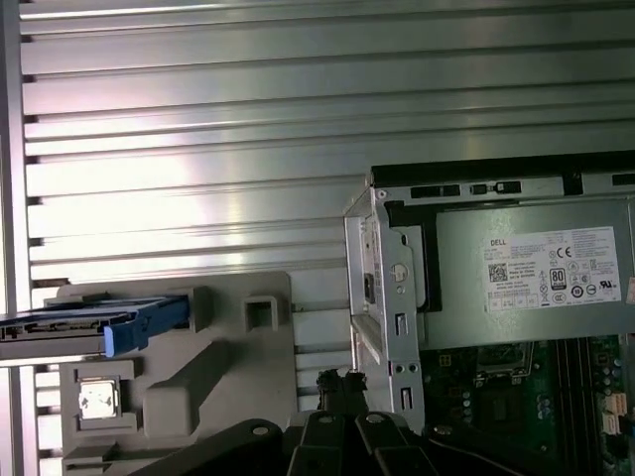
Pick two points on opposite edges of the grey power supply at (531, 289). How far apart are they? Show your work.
True size ≈ 7.4 cm
Endpoints: (525, 208), (536, 339)
Size in pixels = √((536 − 525)² + (339 − 208)²) = 131 px
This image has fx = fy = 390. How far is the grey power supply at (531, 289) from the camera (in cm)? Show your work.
Distance from the camera = focal length × true size ÷ size in pixels = 390 × 7.4 ÷ 131 = 22.0 cm
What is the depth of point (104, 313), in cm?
23.9
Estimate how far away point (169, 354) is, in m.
0.360
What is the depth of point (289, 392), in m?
0.365
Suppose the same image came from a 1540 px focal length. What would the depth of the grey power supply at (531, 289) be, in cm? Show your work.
Distance from the camera = focal length × true size ÷ size in pixels = 1540 × 7.4 ÷ 131 = 87.0 cm
